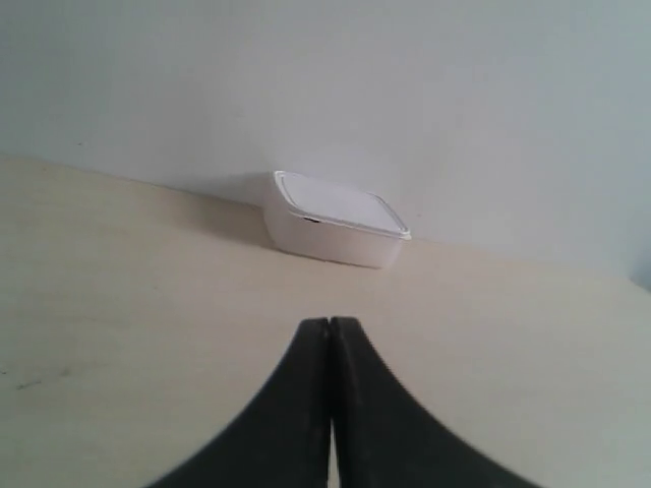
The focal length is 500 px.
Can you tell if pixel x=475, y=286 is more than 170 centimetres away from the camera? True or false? false
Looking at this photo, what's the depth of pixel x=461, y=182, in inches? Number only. 31.2
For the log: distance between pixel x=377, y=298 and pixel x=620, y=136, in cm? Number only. 53.1
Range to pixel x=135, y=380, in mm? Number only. 369
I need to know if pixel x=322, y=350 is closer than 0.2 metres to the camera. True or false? true
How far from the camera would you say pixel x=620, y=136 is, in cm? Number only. 82.9
